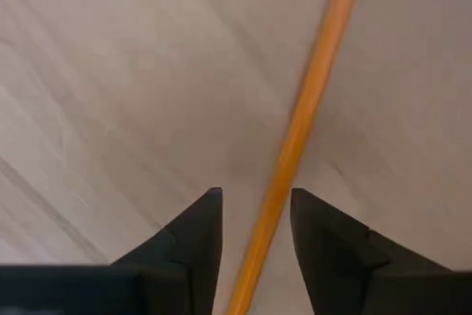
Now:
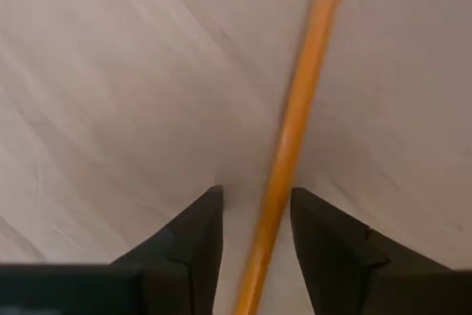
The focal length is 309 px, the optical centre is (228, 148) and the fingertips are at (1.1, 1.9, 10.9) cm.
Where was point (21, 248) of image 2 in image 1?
[47, 213]
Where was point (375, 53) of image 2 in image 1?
[385, 50]
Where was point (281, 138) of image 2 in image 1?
[290, 131]
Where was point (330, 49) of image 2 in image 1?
[343, 46]
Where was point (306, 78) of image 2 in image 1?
[318, 72]
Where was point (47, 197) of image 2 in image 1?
[70, 168]
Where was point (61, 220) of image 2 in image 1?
[81, 189]
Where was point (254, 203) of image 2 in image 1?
[259, 188]
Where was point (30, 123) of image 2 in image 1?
[56, 98]
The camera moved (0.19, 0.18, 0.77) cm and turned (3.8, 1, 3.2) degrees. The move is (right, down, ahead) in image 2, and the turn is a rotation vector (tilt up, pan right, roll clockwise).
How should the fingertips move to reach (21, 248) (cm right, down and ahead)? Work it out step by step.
In image 1: (47, 213)
Lens distortion: small
Corrected for the turn = (47, 213) rotated by (-3.8, -1, -3.2) degrees = (41, 246)
Shift in x = 41 - 21 = 20 px
Pixels from centre = 41 - 228 = -187 px
Depth = (focal length * move right - pixels from centre * move ahead) / shift = (309 * 0.19 - (-187) * 0.77) / 20 = (58.71 - (-143.99)) / 20 = 202.7 / 20 = 10.1 cm
Right of the camera = (x - centre x) * depth / focal length = (21 - 228) * 10.1 / 309 = -6.8 cm
Down from the camera = (y - centre y) * depth / focal length = (248 - 148) * 10.1 / 309 = 3.3 cm
From the fingertips = (right, down, depth) - fingertips = (-6.8, 3.3, 10.1) - (1.1, 1.9, 10.9) = (-7.9, 1.4, -0.8) cm
Between the fingers? no
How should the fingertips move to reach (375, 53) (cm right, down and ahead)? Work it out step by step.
In image 1: (385, 50)
Lens distortion: small
Corrected for the turn = (385, 50) rotated by (-3.8, -1, -3.2) degrees = (370, 65)
Shift in y = 65 - 53 = 12 px
Pixels from centre = 65 - 148 = -83 px
Depth = (focal length * move down - pixels from centre * move ahead) / shift = (309 * 0.18 - (-83) * 0.77) / 12 = (55.62 - (-63.91)) / 12 = 119.53 / 12 = 10.0 cm
Right of the camera = (x - centre x) * depth / focal length = (375 - 228) * 10.0 / 309 = 4.8 cm
Down from the camera = (y - centre y) * depth / focal length = (53 - 148) * 10.0 / 309 = -3.1 cm
From the fingertips = (right, down, depth) - fingertips = (4.8, -3.1, 10.0) - (1.1, 1.9, 10.9) = (3.7, -5.0, -0.9) cm
Between the fingers? no
